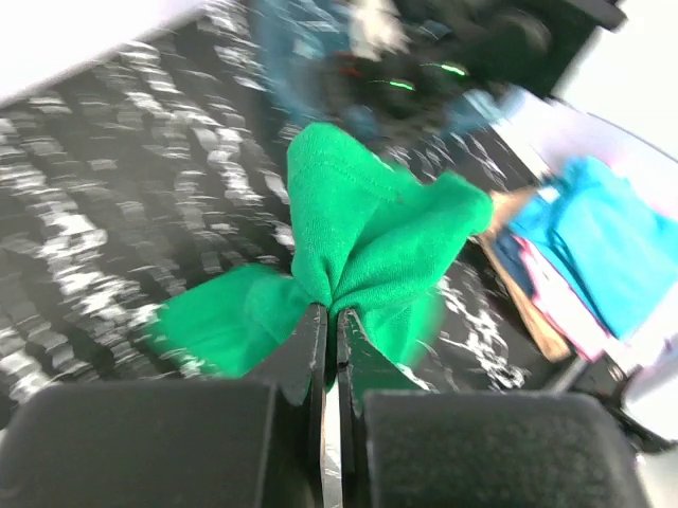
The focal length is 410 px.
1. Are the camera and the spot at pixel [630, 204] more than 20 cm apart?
Yes.
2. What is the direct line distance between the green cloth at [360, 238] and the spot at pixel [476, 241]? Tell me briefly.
Around 48.7 cm, point to point.
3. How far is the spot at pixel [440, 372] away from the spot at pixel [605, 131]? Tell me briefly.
Estimated: 43.9 cm.
